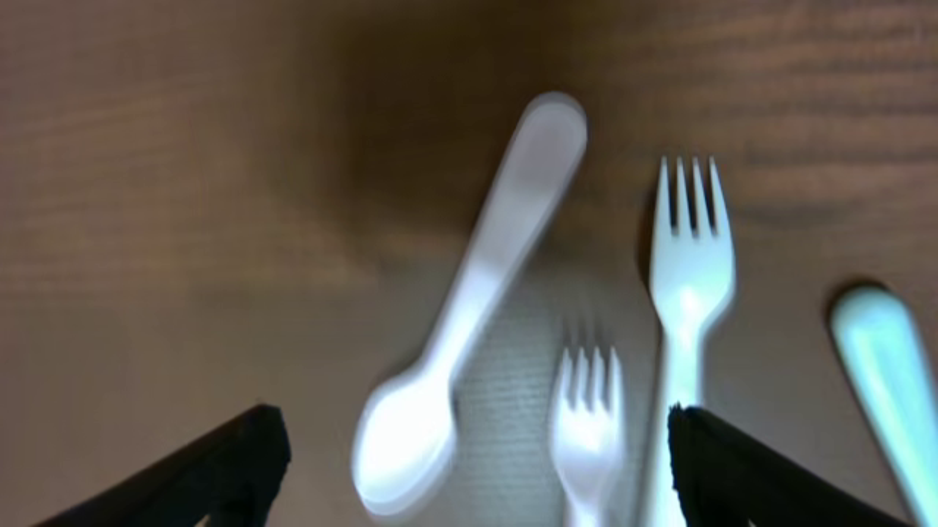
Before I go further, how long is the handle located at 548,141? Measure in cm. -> 10.9 cm
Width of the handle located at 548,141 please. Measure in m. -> 0.020 m
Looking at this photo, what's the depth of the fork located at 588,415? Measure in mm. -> 172 mm
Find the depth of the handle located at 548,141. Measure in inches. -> 6.4 in
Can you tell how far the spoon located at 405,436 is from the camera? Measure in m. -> 0.180 m
